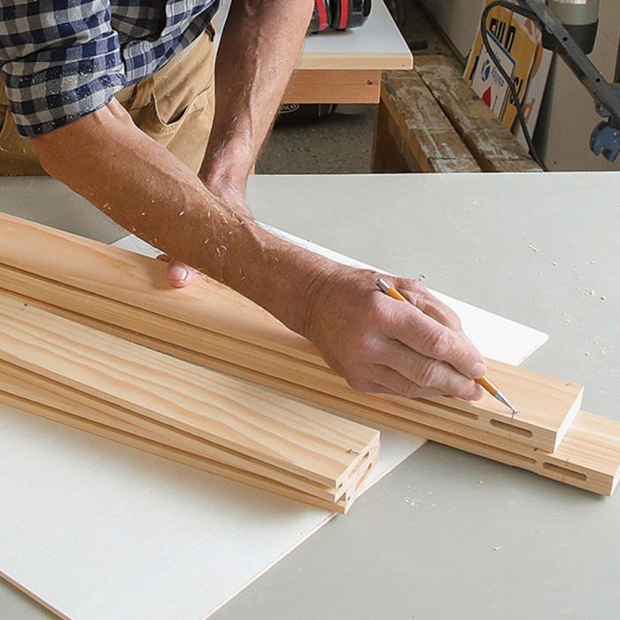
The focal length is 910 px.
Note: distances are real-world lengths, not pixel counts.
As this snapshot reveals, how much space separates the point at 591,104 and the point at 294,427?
89.8 inches

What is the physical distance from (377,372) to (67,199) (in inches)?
31.3

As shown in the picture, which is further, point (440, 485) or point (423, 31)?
point (423, 31)

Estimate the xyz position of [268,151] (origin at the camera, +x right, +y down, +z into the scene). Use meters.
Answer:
(-0.20, -0.75, 4.33)

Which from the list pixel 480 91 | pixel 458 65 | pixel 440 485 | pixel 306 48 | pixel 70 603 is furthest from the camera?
pixel 458 65

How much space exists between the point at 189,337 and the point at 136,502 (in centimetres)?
27

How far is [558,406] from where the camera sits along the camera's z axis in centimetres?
108

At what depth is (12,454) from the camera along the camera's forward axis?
3.60 feet

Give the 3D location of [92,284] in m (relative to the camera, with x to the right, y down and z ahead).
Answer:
(-0.30, -0.04, 1.28)

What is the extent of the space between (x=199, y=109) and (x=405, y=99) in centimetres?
158

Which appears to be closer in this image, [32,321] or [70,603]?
[70,603]

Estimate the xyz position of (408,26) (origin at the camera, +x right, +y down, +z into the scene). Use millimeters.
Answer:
(566, -1627, 5223)

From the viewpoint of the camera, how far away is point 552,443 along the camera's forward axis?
105cm

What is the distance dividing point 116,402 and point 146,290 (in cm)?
22

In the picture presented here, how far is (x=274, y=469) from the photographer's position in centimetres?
103

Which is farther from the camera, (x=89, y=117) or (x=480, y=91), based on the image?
(x=480, y=91)

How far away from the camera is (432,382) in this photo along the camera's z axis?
107 cm

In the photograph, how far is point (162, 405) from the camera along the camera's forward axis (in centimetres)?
108

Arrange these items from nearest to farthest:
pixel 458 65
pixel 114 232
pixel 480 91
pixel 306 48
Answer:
pixel 114 232 → pixel 306 48 → pixel 480 91 → pixel 458 65

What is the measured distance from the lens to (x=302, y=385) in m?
1.17

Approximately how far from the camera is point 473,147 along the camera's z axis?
305 centimetres

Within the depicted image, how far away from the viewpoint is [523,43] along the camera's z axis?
11.5 ft

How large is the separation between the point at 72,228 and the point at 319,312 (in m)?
0.62
